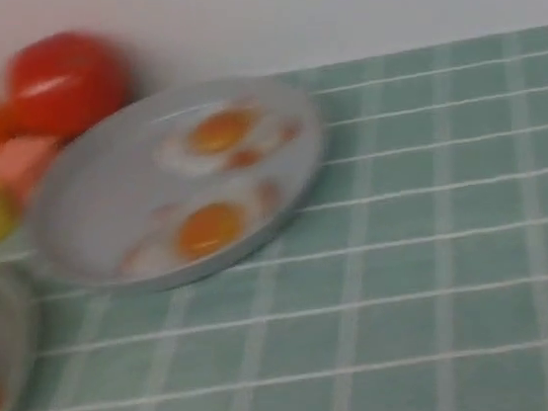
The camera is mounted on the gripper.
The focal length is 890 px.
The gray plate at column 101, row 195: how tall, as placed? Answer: 1.8 cm
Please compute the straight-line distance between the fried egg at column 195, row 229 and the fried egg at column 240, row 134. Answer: 8.8 cm
